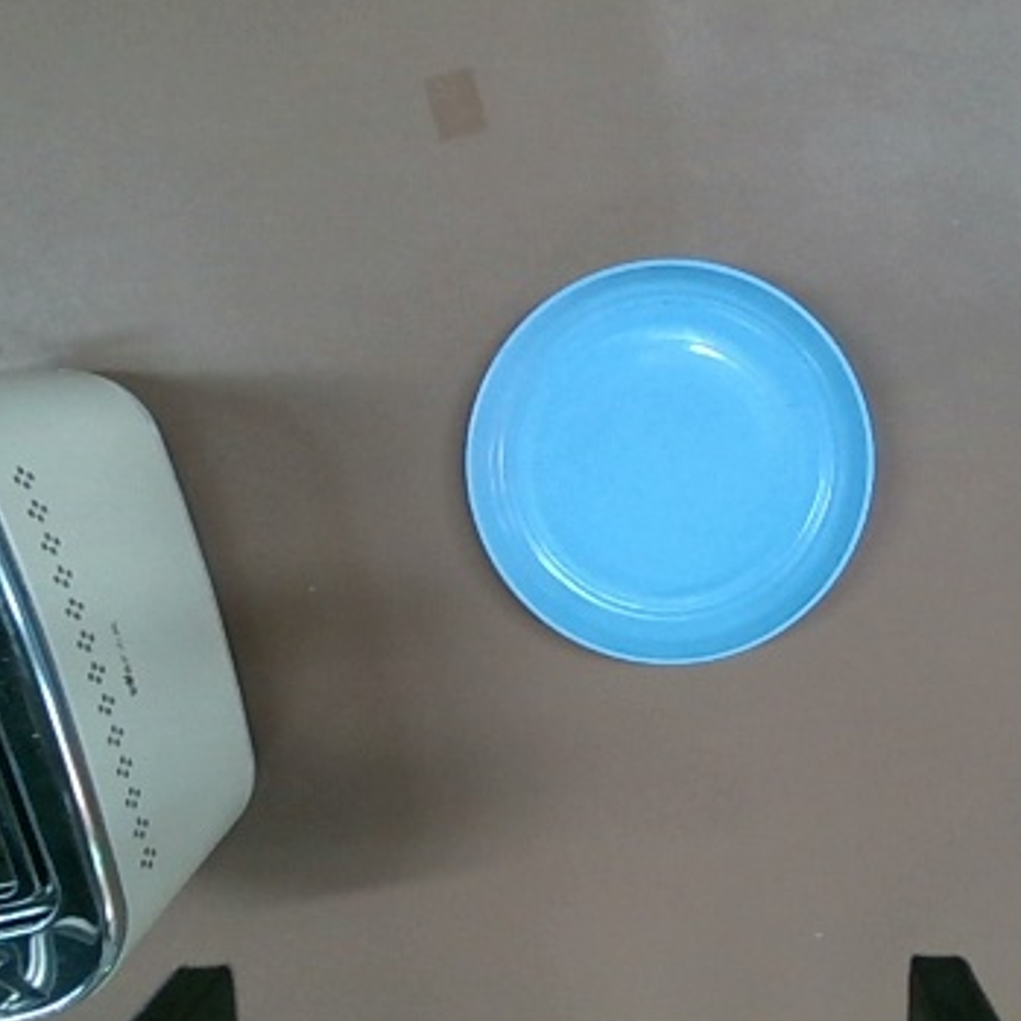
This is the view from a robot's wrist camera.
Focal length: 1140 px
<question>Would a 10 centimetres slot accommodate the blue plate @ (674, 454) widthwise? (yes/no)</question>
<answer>No</answer>
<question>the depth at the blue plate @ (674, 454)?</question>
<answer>Approximately 22.4 inches</answer>
